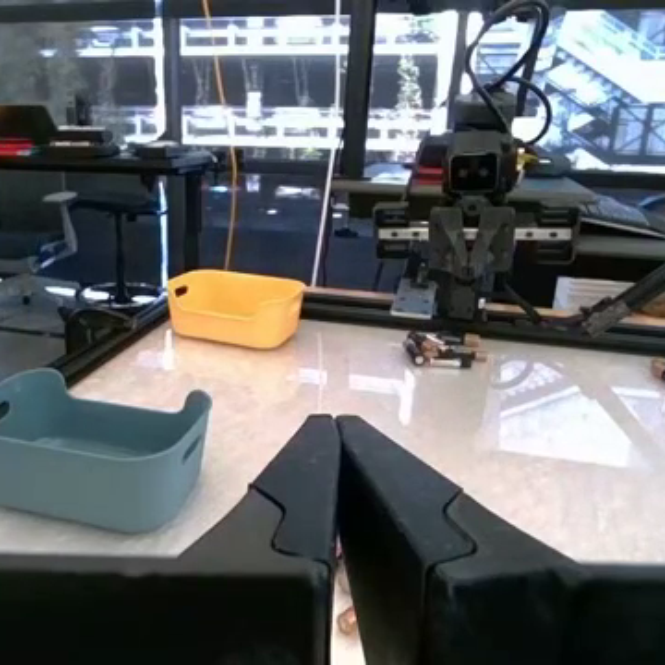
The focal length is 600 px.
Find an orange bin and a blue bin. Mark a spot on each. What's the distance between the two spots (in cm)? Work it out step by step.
Orange bin: at (205, 294), depth ≈ 74.3 cm
Blue bin: at (82, 460), depth ≈ 33.8 cm
Difference across the image ≈ 12.8 cm
Depth difference = 74.3 - 33.8 = 40.5 cm
Total distance = √(difference across the image² + depth difference²) = √(12.8² + 40.5²) = 42.5 cm
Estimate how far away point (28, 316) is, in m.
3.30
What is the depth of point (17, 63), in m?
3.26
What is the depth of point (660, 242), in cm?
99.4
